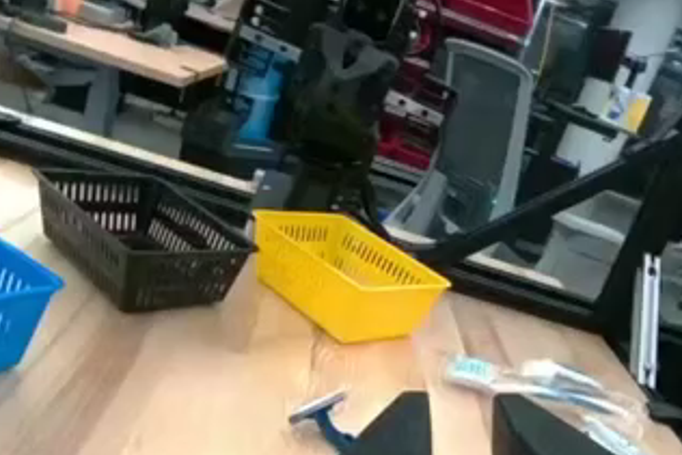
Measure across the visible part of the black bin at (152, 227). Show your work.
Actual span ≈ 17.3 cm
Edge pixels: (36, 172), (219, 299)
Span in pixels = √((219 − 36)² + (299 − 172)²) = 223 px
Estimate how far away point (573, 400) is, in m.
0.587
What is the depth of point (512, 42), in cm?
393.1
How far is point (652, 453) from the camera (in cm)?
56.8
